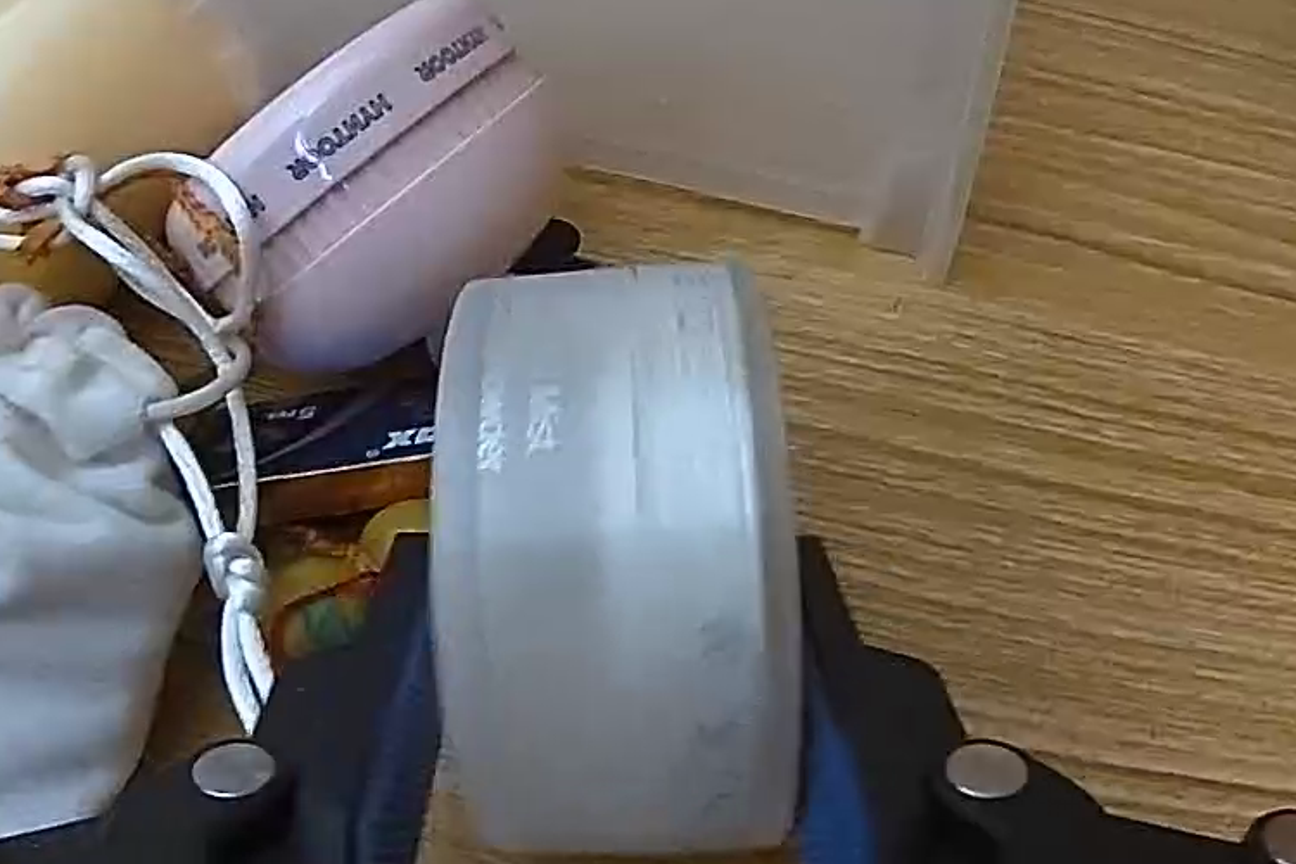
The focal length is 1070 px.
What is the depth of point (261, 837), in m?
0.070
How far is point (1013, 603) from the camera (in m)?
0.143
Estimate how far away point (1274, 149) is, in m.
0.215
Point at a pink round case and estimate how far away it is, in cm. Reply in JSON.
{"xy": [400, 177], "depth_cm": 13.6}
